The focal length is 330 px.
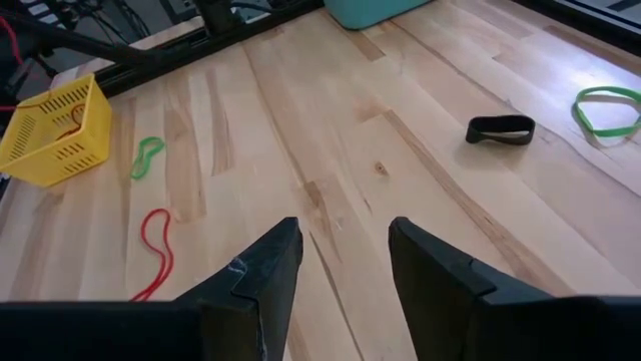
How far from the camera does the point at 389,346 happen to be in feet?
0.701

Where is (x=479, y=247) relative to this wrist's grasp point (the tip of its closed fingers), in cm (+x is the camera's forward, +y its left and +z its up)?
(13.0, -10.8, -3.3)

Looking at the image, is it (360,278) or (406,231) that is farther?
(360,278)

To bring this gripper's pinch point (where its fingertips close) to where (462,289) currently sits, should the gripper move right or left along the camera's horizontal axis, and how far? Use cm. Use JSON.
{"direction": "right", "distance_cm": 1.8}

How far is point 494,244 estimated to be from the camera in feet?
0.780

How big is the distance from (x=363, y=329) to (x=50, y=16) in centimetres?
177.5

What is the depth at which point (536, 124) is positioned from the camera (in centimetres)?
29.4

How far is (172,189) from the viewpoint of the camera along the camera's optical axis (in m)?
0.359

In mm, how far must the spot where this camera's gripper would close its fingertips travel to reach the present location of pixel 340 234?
168

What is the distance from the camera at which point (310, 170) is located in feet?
1.069

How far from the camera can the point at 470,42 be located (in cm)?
39.1

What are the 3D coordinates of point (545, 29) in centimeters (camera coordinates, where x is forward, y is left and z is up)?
(37.3, -26.2, 17.1)

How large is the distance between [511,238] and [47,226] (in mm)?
471

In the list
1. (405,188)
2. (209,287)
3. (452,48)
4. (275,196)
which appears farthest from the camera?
(452,48)

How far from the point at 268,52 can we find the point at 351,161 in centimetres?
26.9

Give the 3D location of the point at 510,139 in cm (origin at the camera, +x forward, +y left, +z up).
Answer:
(28.2, -16.7, 3.3)

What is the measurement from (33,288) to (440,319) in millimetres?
400

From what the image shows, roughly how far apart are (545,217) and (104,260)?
391 millimetres

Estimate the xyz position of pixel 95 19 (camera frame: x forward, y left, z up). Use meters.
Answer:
(1.397, 0.963, 0.683)

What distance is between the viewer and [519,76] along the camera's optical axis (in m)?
0.337

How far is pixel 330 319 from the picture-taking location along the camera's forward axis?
233mm

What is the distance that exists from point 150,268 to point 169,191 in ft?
0.298

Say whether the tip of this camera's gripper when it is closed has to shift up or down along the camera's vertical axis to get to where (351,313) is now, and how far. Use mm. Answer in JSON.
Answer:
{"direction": "down", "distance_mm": 78}

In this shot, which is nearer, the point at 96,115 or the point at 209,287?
the point at 209,287

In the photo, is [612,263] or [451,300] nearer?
[451,300]

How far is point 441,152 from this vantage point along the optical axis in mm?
301

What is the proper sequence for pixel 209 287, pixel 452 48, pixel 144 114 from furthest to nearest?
pixel 144 114
pixel 452 48
pixel 209 287
